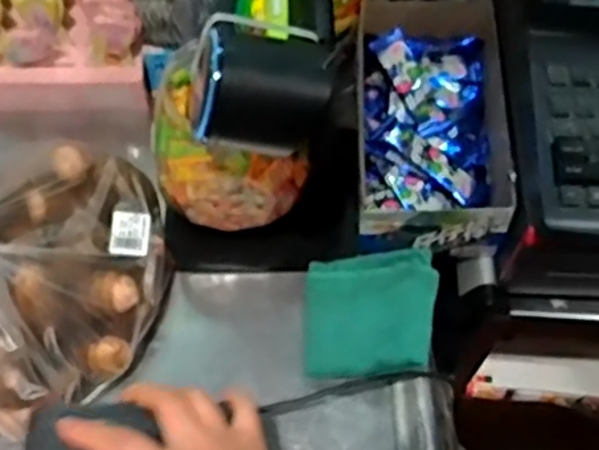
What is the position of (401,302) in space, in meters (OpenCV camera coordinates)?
(0.084, 0.064, 0.637)

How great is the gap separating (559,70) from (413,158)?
14.3 centimetres

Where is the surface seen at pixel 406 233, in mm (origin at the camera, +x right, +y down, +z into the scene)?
(89, 7, 643)

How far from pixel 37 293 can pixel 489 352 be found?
48.7cm

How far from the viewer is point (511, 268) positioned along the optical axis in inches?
25.60

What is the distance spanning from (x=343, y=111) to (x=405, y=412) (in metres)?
0.30

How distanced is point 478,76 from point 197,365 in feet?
1.24

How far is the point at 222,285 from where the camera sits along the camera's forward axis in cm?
68.6

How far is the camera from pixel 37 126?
757mm

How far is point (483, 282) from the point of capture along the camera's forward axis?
676 millimetres

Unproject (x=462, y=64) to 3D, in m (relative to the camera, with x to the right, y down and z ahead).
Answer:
(0.156, -0.155, 0.750)

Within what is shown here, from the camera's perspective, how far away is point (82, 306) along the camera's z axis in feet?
1.94

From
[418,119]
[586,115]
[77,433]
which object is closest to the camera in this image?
[77,433]

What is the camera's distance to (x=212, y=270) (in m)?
0.69

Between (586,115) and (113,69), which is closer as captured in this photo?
(586,115)

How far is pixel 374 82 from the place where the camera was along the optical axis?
74.8 centimetres

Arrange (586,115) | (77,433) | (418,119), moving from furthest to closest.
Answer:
(418,119)
(586,115)
(77,433)

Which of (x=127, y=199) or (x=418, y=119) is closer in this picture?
(x=127, y=199)

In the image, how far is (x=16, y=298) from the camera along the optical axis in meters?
0.57

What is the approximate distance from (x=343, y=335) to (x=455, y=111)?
241 mm

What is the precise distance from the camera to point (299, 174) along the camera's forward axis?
634 millimetres

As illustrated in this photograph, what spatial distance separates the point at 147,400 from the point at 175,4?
0.40 meters
